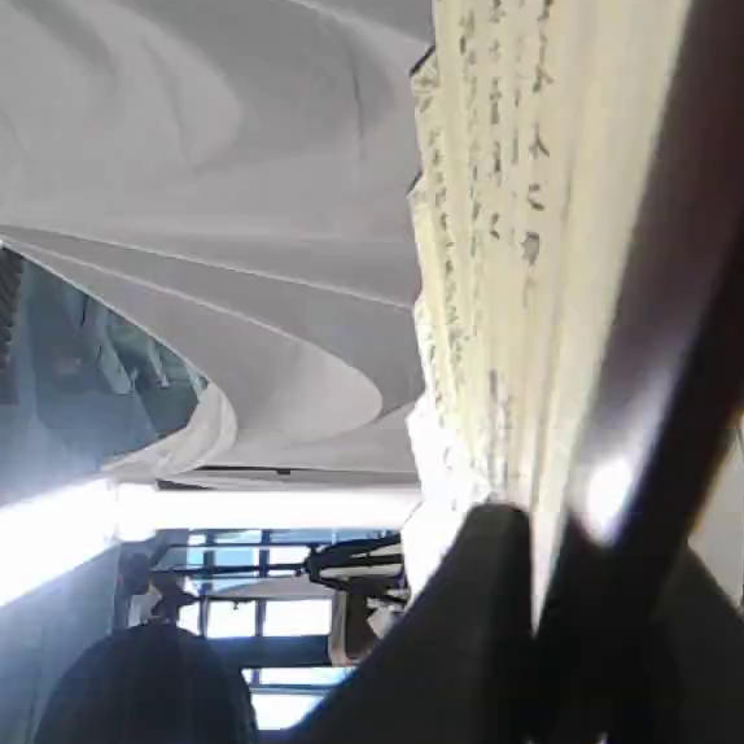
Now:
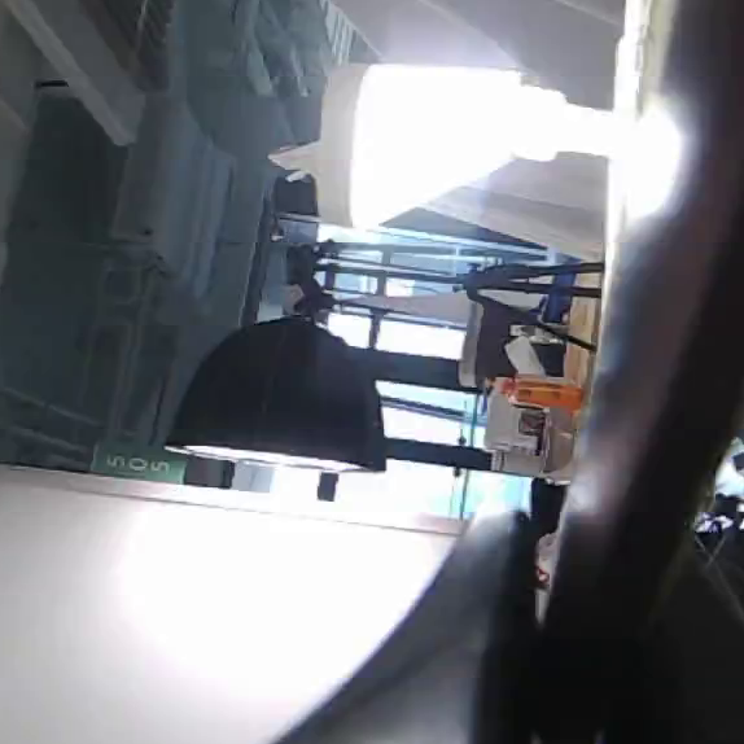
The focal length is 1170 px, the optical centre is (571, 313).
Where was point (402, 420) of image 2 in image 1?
[281, 707]
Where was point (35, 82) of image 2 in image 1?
out of view
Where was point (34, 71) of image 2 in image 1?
out of view
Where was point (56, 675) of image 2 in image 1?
out of view
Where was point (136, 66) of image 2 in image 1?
out of view
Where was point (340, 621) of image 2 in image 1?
out of view
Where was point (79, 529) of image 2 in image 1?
out of view
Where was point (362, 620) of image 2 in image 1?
out of view
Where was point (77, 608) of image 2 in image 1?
out of view
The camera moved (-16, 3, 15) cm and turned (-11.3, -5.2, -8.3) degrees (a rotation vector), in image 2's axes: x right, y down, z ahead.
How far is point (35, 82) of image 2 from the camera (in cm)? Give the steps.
Match in image 1: out of view, so can't triangulate
Estimated depth ≈ 474.3 cm
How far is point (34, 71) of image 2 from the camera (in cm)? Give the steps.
Match in image 1: out of view, so can't triangulate
Estimated depth ≈ 474.2 cm
